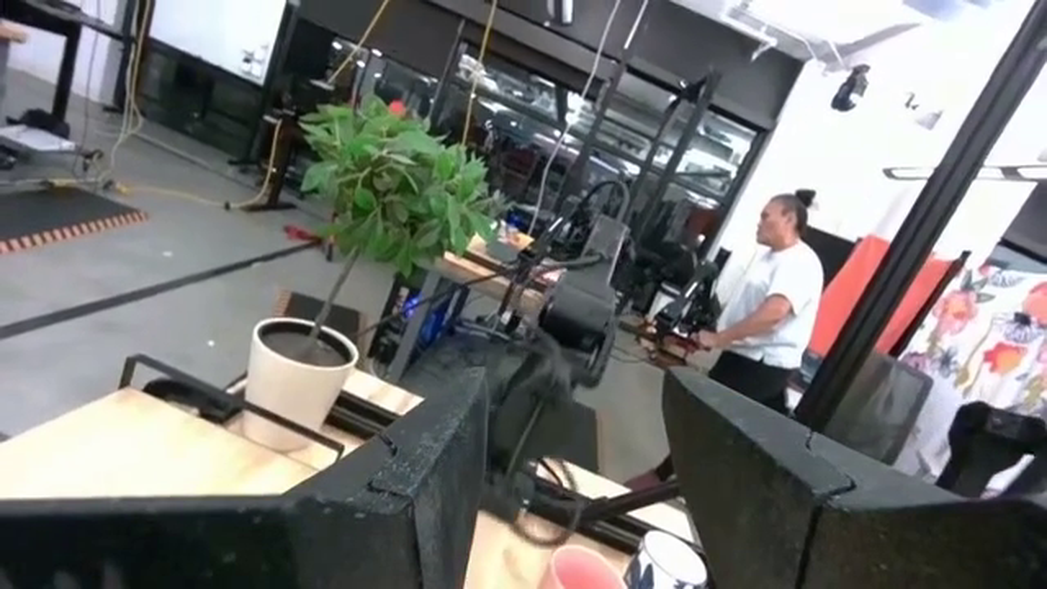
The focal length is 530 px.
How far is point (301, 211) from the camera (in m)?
4.762
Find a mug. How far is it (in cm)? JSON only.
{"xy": [671, 553], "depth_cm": 67.0}
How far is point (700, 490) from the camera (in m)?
0.087
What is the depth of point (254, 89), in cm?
476.7
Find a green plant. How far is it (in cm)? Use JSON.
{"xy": [401, 182], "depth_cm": 57.8}
